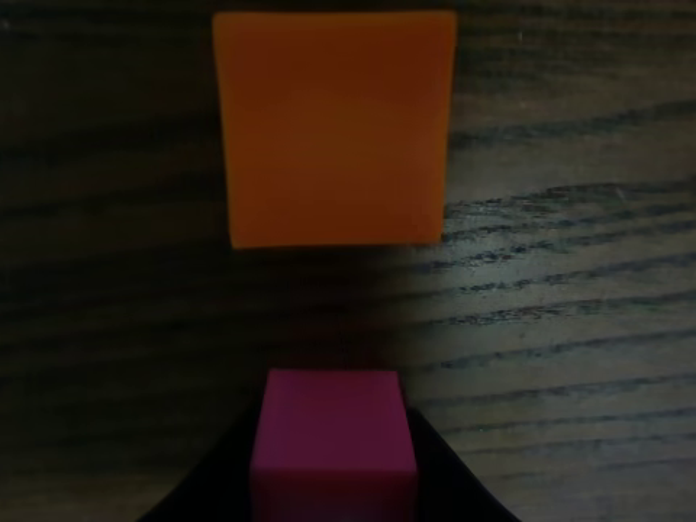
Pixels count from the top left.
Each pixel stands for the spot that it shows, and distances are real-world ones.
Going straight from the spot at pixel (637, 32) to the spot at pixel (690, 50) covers 1.0 centimetres.
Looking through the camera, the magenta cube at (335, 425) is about 7.9 centimetres away.
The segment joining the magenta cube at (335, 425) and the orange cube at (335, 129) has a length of 5.0 centimetres.
